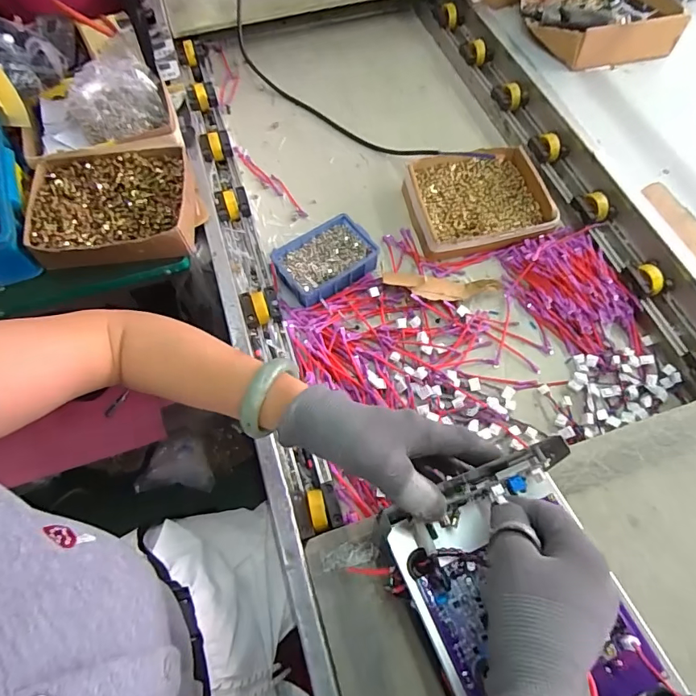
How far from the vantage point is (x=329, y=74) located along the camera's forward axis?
3.602 feet

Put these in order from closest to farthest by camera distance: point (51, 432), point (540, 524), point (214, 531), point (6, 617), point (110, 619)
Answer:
point (6, 617) → point (110, 619) → point (540, 524) → point (214, 531) → point (51, 432)

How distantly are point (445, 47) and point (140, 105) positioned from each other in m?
0.67

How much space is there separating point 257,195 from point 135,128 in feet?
0.71

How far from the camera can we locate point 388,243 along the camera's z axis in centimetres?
77.6

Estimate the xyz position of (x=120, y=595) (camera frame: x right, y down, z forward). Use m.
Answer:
(-0.132, 0.144, 0.266)

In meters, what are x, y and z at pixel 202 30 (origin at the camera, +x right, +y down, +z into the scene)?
(-0.316, -0.690, 0.995)

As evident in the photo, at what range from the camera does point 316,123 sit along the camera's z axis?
0.94 metres

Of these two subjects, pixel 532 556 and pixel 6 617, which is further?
pixel 532 556

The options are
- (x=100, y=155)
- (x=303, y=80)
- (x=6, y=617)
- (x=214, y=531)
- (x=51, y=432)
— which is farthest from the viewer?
(x=303, y=80)

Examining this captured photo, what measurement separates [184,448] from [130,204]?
0.76 metres

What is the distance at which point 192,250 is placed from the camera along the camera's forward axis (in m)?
0.67

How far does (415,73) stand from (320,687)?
1.14m

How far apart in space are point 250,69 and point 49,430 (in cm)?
89.9

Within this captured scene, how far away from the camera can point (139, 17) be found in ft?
2.44

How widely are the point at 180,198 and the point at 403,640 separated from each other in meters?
0.63

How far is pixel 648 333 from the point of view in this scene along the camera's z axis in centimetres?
66.6

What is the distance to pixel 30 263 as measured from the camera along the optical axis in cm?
63.9

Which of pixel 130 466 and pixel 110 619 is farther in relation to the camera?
pixel 130 466

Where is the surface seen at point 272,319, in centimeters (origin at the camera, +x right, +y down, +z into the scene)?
(-10.9, -4.2, 66.5)

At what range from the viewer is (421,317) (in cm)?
71.1

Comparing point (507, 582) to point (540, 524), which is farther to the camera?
point (540, 524)

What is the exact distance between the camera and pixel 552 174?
2.658 ft
